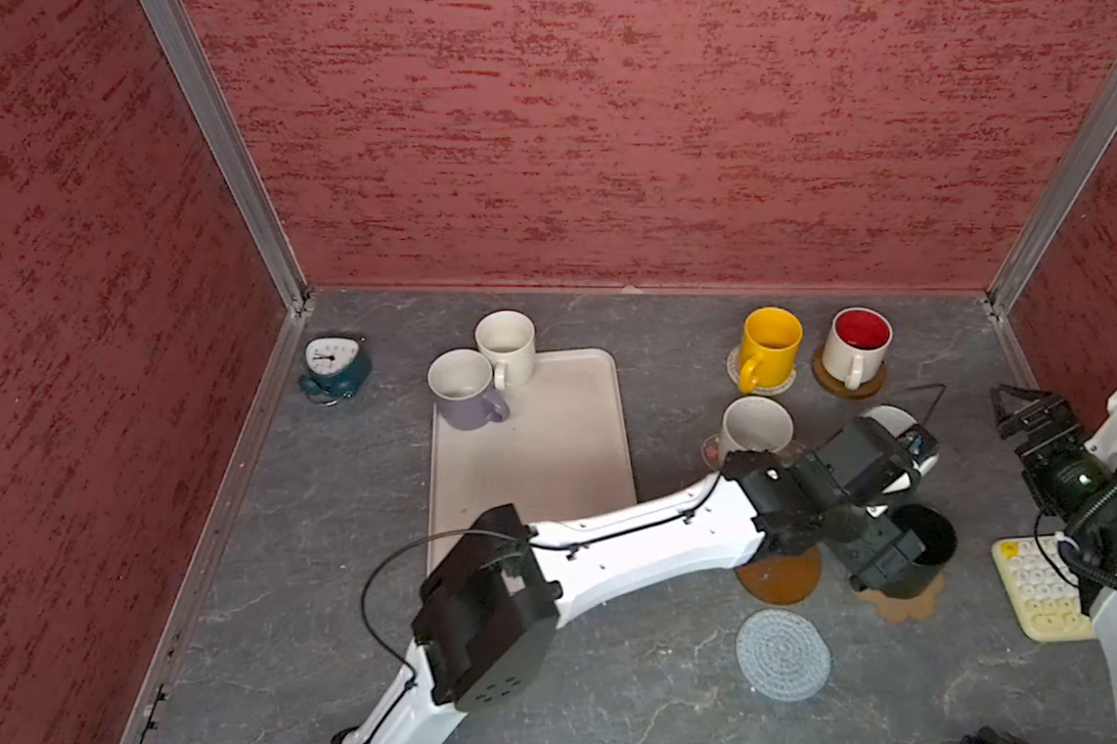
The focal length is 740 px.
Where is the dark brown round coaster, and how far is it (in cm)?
(818, 371), 112.6 cm
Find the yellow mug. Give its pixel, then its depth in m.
(771, 336), 1.082 m
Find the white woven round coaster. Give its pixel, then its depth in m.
(733, 359), 1.135 m
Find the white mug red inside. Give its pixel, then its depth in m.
(855, 352), 1.051 m
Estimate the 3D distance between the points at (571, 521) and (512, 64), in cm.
66.1
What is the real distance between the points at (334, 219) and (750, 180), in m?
0.647
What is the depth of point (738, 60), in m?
0.943
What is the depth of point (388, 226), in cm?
117.4
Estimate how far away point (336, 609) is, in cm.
90.6
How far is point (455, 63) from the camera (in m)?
0.954
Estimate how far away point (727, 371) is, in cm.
113.4
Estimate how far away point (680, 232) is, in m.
1.169
